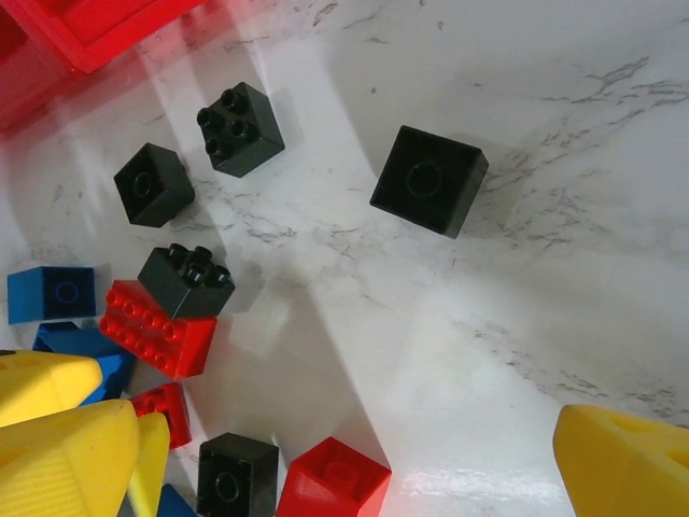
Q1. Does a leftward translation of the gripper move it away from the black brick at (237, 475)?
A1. No

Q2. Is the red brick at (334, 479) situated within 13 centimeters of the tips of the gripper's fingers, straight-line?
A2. Yes

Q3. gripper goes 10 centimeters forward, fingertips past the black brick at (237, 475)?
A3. Yes

